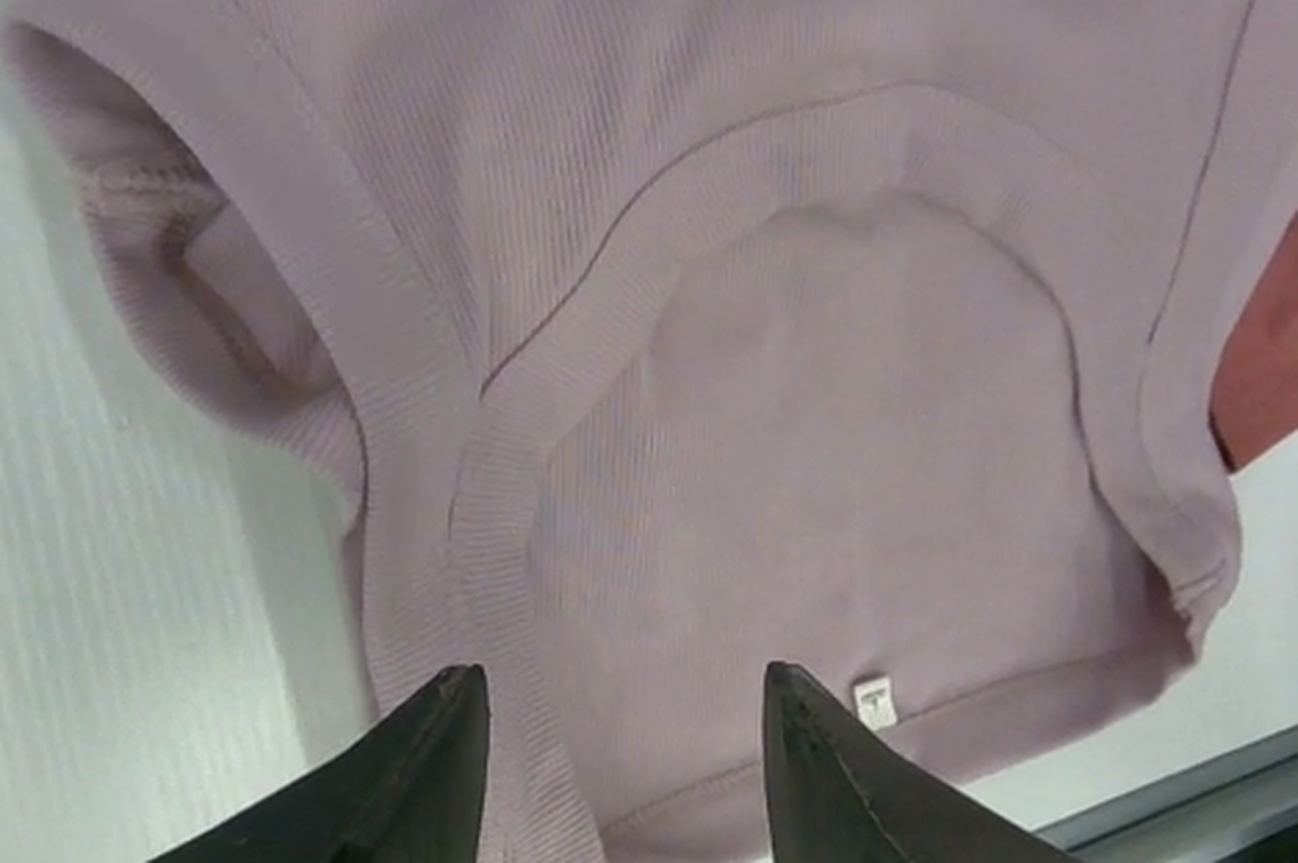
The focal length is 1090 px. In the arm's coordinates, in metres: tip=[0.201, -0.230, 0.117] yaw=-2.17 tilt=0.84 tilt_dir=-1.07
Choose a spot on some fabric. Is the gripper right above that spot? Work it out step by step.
Fabric: pixel (732, 277)
Where the gripper would land: (455, 601)
Gap right in the picture ~ 0.074 m
Gap up in the picture ~ 0.067 m
Picture right, in the arm's axes = (cos(yaw), sin(yaw)) = (cos(-2.17), sin(-2.17)) = (-0.564, -0.826)
Picture up, in the arm's axes = (-sin(yaw), cos(yaw)) = (0.826, -0.564)
Move = gap right * picture right + gap up * picture up = 0.074 * (-0.564, -0.826) + 0.067 * (0.826, -0.564) = (0.014, -0.099) m
New position = tip + move = (0.201, -0.230) + (0.014, -0.099) = (0.215, -0.329) m
Distance to move = sqrt(0.014**2 + (-0.099)**2) = 0.100 m
Lined up (within 0.02 m)? 0.100 >= 0.02, so no
